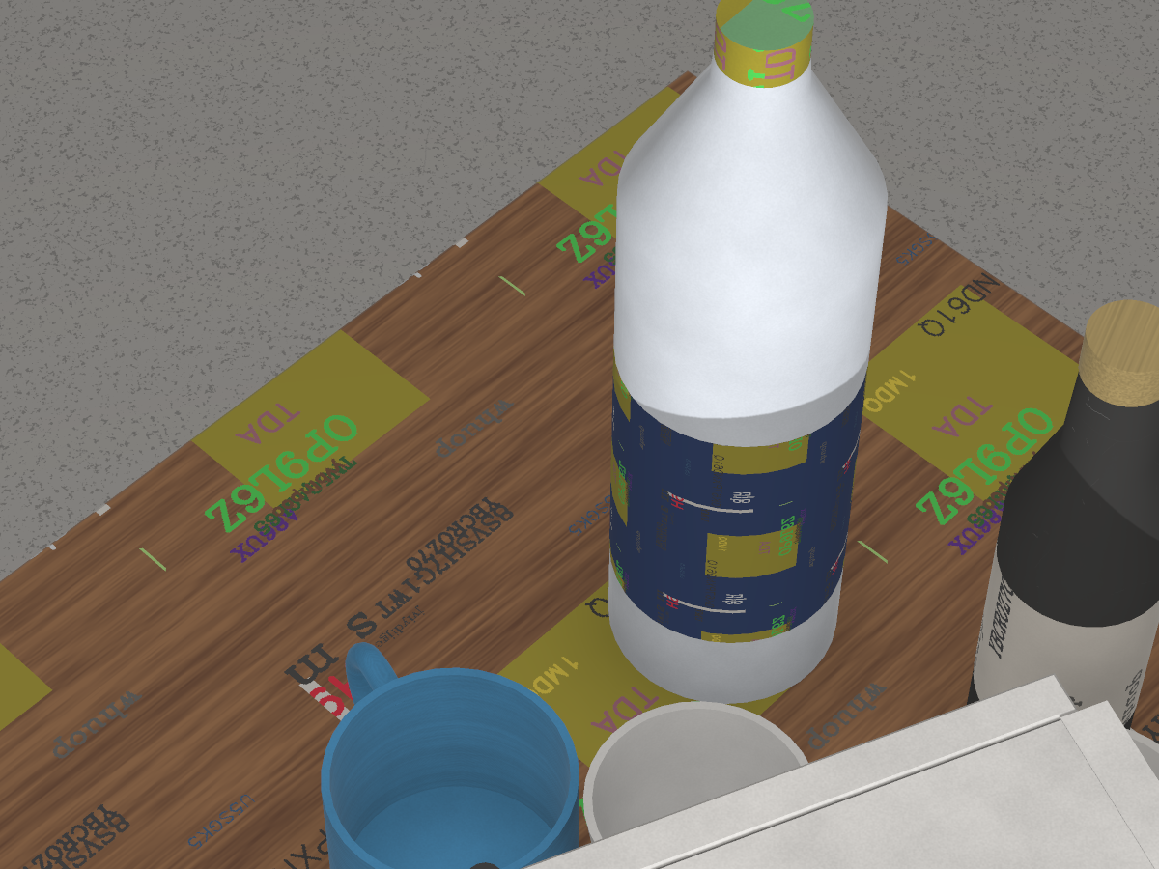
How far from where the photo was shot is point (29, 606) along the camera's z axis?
117.2 centimetres

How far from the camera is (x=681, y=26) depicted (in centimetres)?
228.9

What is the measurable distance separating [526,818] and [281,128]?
118.5 cm

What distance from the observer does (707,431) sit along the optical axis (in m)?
1.02

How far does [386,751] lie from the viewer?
42.71 inches

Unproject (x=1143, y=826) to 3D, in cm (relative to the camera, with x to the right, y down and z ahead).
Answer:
(15.0, 10.5, 81.5)

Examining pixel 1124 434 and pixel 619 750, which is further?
pixel 619 750

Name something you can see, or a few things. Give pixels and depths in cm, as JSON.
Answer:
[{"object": "mug", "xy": [446, 771], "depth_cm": 111.0}]

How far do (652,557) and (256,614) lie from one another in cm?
17.1

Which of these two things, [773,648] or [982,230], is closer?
[773,648]

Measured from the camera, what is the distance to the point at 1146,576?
1.01 meters

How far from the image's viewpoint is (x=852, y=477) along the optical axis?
108.6cm

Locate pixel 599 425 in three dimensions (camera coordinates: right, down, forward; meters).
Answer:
(0.008, -0.004, 1.230)

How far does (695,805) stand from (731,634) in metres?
0.29

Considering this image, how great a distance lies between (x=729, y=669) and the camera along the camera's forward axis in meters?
1.13

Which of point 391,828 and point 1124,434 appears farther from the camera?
point 391,828

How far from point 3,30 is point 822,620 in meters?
1.31

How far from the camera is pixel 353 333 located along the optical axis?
126.0cm
